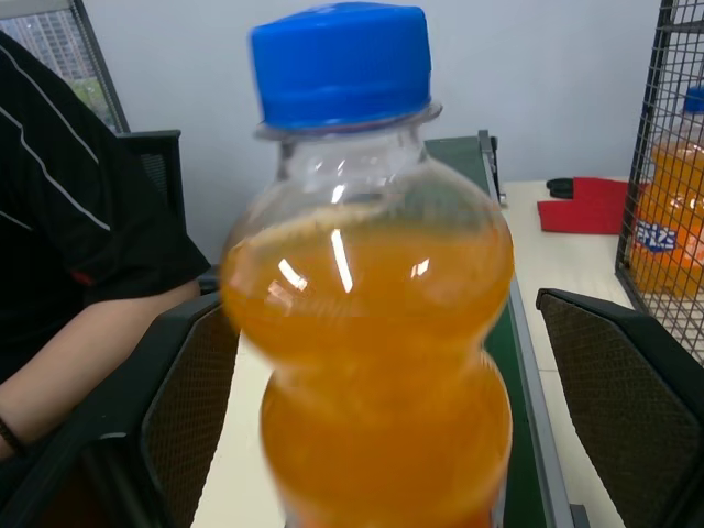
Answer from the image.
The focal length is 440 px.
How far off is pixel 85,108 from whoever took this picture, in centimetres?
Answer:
47.8 cm
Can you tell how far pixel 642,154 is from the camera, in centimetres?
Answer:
33.3 cm
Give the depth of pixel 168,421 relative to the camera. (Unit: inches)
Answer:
2.4 in
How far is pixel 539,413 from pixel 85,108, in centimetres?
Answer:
53.2 cm
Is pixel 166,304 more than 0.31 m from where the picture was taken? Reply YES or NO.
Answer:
YES
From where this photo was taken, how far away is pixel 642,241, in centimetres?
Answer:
34.8 cm
